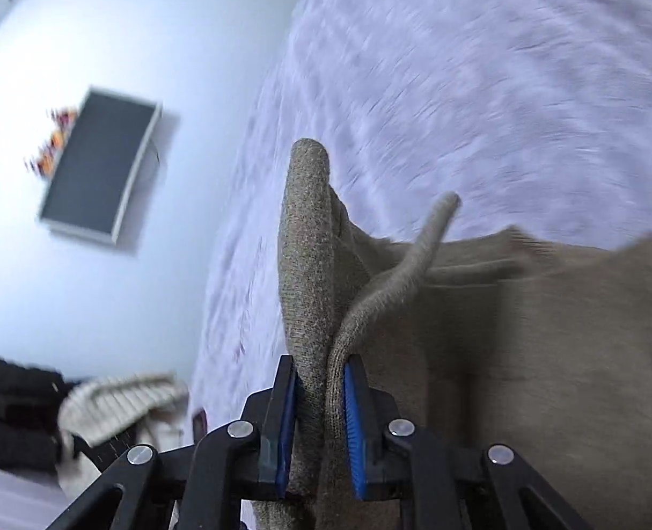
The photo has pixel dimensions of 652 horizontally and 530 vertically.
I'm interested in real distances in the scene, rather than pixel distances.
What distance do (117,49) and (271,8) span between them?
1207 millimetres

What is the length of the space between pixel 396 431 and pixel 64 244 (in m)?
1.800

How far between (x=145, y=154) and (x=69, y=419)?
4.389 ft

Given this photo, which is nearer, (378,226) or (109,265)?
(378,226)

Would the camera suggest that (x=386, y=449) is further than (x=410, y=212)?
No

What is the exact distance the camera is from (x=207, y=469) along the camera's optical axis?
0.058m

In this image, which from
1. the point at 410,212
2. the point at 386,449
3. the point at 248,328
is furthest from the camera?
the point at 248,328

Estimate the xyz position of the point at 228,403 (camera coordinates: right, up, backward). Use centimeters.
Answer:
(-18.4, -25.9, -56.8)

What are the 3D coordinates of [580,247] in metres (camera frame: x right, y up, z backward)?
(0.159, 0.013, -0.162)

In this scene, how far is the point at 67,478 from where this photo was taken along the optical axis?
0.763 m

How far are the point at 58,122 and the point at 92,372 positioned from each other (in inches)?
53.14

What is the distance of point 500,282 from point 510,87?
176 millimetres

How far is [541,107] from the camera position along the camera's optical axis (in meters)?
0.201

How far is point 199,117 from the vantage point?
1672 millimetres

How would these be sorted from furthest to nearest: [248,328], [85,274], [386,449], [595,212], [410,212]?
1. [85,274]
2. [248,328]
3. [410,212]
4. [595,212]
5. [386,449]

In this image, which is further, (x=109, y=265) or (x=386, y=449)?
(x=109, y=265)

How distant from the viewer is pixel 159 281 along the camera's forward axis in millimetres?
1535

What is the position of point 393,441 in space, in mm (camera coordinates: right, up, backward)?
(16, -42, -70)

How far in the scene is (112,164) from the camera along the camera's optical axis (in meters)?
1.390

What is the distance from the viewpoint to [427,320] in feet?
0.736

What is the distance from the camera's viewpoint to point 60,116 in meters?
1.234

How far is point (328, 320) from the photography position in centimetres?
10.8

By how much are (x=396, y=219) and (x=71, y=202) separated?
1.659 m
